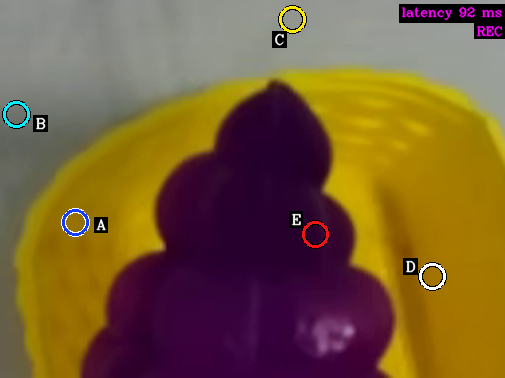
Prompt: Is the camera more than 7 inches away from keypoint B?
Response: yes

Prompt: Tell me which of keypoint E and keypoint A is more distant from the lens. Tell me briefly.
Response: Keypoint A lies farther out.

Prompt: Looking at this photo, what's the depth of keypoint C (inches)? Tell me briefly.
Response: 15.8 inches or so.

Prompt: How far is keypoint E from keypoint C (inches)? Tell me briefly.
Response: ~12.0 inches

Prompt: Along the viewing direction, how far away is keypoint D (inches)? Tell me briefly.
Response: Keypoint D sits about 14.4 inches away.

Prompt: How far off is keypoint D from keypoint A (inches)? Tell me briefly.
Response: Straight line: 6.8 inches.

